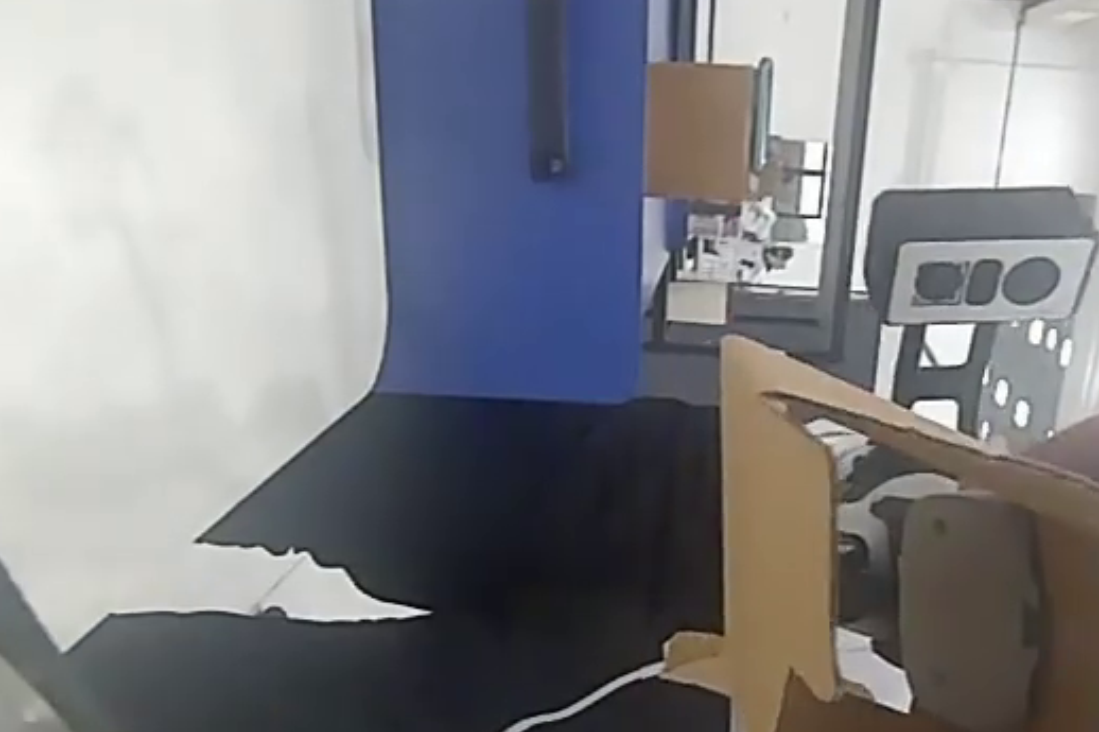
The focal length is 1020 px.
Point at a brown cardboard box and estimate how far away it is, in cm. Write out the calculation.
Pixel: (696, 105)
Endpoints: (698, 200), (705, 64)
Apparent size = sqrt((705 - 698)^2 + (200 - 64)^2) = 136 px
True size: about 8.3 cm
Distance = focal length * true size / apparent size = 1020 * 8.3 / 136 = 62.2 cm
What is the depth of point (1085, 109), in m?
7.221
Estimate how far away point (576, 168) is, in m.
0.576
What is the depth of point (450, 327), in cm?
61.3
